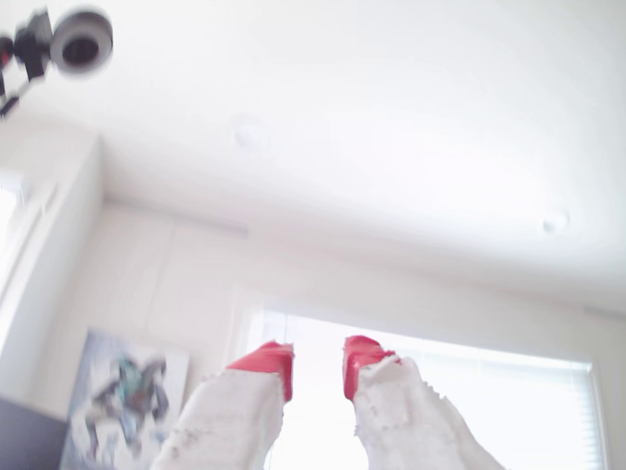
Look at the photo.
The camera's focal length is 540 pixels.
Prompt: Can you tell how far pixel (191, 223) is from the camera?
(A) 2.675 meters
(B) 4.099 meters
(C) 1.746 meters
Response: (C)

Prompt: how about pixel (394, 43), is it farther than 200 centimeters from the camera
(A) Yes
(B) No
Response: (B)

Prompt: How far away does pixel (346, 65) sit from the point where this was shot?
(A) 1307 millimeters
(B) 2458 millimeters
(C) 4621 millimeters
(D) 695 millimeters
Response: (A)

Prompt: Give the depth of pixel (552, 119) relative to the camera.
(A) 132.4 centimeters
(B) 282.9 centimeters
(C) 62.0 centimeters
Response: (A)

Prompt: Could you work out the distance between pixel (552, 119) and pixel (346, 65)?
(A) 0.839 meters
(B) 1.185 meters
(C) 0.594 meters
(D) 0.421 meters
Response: (C)

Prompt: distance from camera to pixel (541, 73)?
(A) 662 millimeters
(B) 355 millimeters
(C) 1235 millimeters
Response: (C)

